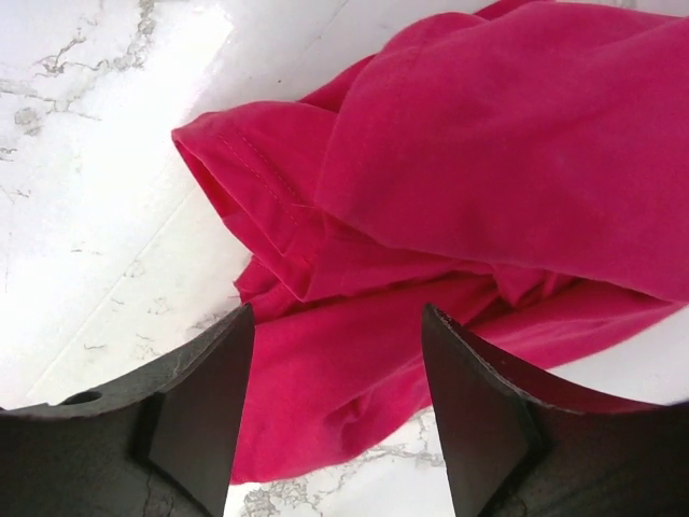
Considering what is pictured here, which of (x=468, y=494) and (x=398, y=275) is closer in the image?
(x=468, y=494)

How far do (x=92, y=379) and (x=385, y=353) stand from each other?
0.189 metres

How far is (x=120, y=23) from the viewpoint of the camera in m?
0.190

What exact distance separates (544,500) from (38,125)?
0.824 feet

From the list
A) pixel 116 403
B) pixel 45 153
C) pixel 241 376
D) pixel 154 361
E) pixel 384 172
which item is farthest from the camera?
pixel 45 153

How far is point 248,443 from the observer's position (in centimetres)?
21.1

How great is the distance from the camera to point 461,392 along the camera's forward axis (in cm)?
10.2

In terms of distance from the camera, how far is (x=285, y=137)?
176 millimetres

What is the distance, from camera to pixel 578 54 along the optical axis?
0.492 feet

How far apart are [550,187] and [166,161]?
0.176m

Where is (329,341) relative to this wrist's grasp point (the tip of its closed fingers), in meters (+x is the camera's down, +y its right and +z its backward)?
(0.017, -0.004, -0.046)

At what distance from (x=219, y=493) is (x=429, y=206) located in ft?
0.369

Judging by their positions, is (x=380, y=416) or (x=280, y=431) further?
(x=380, y=416)

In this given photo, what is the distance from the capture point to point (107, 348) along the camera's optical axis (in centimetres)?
24.9

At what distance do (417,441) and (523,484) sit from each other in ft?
0.739

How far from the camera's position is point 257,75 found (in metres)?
0.198

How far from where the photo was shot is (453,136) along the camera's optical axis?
0.480 ft

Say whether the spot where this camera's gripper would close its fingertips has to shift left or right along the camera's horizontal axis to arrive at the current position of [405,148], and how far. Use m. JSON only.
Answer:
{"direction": "right", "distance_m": 0.024}

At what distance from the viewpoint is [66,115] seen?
203 mm

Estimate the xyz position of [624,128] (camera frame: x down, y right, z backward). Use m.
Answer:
(-0.046, 0.099, -0.147)

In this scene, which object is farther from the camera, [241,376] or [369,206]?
[369,206]

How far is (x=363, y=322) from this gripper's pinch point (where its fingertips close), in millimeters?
47

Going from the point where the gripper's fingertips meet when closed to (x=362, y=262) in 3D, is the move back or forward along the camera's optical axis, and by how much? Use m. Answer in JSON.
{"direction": "forward", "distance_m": 0.031}

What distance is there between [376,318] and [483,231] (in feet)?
0.212

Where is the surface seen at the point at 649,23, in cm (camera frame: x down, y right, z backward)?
(-9.2, 12.0, -16.3)

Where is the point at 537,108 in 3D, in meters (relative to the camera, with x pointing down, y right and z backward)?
(-0.052, 0.067, -0.144)

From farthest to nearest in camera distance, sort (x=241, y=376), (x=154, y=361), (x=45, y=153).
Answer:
1. (x=45, y=153)
2. (x=241, y=376)
3. (x=154, y=361)
